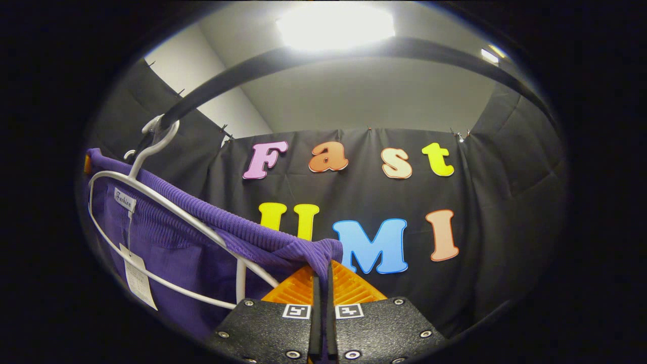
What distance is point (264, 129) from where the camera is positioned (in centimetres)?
229.4

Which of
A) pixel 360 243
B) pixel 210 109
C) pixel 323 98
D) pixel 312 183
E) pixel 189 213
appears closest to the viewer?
pixel 189 213

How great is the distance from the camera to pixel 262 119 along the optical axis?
7.334ft

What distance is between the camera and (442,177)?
71.8cm

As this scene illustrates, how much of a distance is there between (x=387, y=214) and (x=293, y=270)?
65.2 cm

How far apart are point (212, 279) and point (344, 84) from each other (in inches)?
86.50

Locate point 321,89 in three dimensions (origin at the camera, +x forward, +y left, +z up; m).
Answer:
(1.735, 0.033, 1.397)

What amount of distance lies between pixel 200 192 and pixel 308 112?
74.97 inches

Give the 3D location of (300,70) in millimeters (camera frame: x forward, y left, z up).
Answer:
(1427, 282, 1551)

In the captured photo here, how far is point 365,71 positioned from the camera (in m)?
1.393

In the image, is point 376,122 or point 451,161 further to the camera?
point 376,122

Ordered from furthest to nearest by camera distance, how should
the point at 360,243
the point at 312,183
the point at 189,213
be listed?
the point at 312,183
the point at 360,243
the point at 189,213

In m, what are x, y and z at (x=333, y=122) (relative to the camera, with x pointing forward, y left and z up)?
(2.324, -0.147, 1.108)

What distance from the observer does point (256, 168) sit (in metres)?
0.945

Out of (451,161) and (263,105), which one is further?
(263,105)

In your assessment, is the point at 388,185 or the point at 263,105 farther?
the point at 263,105

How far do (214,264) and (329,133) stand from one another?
1.019 metres

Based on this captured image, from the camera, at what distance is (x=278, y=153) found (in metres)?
0.977

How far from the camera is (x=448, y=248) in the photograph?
531 mm

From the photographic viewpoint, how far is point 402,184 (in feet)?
2.464

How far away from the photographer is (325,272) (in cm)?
11.4

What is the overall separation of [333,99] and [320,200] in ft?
5.863

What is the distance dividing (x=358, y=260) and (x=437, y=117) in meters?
2.545
